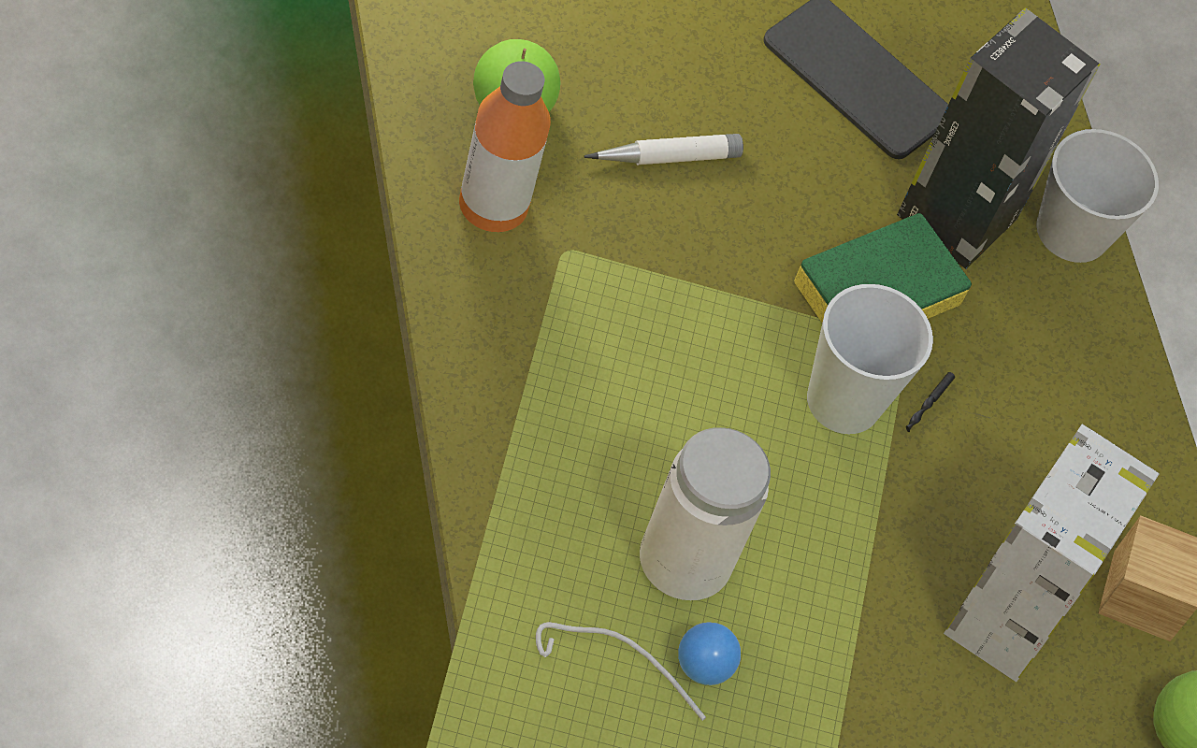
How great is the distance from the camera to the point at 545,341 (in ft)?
6.259

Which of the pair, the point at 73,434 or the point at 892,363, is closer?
the point at 892,363

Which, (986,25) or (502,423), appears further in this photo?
(986,25)

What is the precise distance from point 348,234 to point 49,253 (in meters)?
0.308

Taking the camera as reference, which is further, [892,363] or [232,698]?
[232,698]

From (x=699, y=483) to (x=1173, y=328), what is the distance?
50.13 inches

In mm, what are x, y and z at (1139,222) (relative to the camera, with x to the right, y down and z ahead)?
(607, -169, 2911)

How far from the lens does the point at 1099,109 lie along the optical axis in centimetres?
298.8

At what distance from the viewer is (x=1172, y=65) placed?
3044 millimetres

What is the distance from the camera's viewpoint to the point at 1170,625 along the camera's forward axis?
185.1cm

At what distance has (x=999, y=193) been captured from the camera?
1.929 meters

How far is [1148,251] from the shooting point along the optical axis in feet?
9.486

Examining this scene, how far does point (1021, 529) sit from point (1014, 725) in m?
0.181

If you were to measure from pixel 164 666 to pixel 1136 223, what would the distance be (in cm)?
120.3

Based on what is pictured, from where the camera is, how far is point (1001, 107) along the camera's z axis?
1.871 meters

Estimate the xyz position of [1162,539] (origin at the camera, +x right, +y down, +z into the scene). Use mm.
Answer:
(401, 118, 1845)

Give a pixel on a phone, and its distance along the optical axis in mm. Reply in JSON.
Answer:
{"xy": [858, 77], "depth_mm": 2083}

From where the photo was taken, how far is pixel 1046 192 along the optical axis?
2002 mm
